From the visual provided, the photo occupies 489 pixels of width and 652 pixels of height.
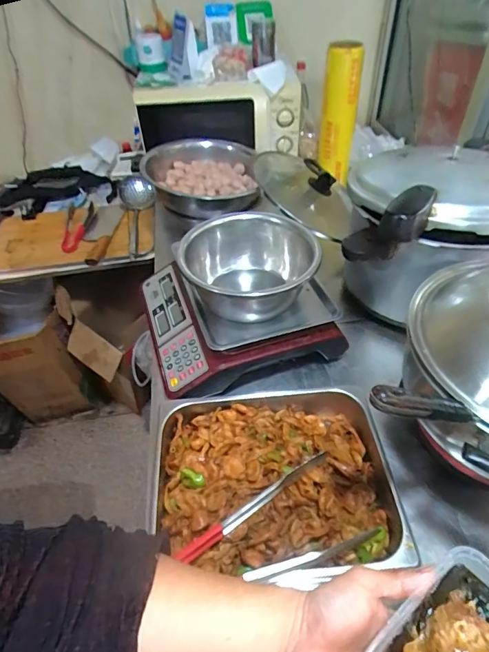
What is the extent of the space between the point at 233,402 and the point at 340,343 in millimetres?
224

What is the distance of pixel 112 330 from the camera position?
5.041ft

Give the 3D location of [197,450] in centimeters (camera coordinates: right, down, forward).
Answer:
(-6.8, 18.0, 58.5)

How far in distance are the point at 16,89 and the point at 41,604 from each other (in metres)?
1.538

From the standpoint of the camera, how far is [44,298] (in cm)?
145.2

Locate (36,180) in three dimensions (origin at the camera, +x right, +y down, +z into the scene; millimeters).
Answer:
(-697, -488, 1350)

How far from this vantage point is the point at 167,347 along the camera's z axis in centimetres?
73.3

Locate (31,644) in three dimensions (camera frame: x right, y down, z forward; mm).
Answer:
(-139, 208, 263)

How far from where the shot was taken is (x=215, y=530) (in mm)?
482

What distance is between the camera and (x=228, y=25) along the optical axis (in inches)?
55.43

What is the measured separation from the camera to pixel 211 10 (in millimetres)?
1265

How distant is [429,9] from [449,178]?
29.70 inches

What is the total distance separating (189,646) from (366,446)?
1.300ft

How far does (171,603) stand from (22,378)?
4.385 ft

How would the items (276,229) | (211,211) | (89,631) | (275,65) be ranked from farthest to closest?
(275,65), (211,211), (276,229), (89,631)

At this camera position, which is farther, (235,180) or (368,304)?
(235,180)

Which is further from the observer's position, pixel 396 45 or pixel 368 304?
pixel 396 45

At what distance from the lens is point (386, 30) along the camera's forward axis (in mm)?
1322

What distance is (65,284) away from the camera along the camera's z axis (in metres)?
1.225

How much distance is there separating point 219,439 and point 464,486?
14.39 inches

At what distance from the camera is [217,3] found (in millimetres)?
1259

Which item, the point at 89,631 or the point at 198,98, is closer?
the point at 89,631

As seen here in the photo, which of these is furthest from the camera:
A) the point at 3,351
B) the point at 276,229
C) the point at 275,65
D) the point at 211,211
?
the point at 3,351
